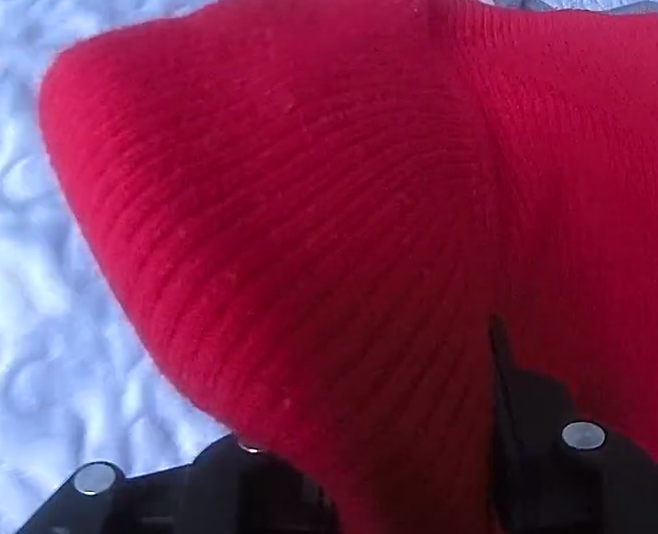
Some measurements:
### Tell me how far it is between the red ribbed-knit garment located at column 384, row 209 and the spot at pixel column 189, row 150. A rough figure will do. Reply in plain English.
My estimate is 35mm.

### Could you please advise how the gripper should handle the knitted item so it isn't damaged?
Grip gently, without snagging or stretching.

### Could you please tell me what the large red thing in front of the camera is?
It is a piece of red knitted fabric, probably a garment.

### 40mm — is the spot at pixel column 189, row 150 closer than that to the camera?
no

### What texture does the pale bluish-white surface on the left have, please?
A puffy, quilted texture

